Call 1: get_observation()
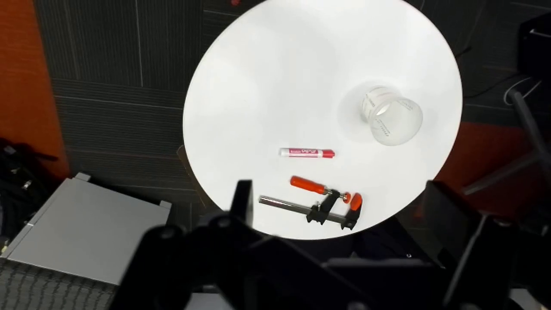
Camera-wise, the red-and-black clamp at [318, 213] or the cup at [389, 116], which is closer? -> The cup
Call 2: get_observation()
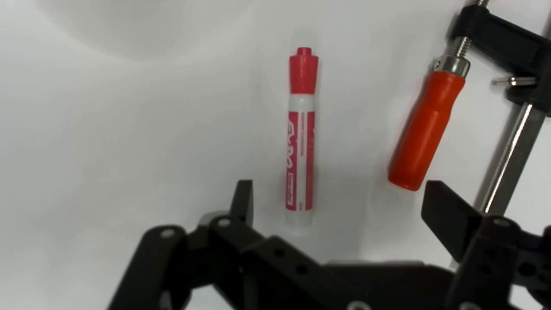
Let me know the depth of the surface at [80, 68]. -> 18.8 cm
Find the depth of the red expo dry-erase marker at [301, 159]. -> 20.5 cm
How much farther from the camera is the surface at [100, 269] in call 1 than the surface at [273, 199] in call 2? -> 90.6 cm
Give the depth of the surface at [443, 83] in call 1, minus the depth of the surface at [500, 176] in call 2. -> 41.4 cm
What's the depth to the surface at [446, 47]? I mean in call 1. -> 61.1 cm
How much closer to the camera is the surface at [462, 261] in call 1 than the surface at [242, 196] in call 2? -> 4.7 cm
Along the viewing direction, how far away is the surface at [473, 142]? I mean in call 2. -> 23.8 cm
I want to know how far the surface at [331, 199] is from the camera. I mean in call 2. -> 22.8 cm
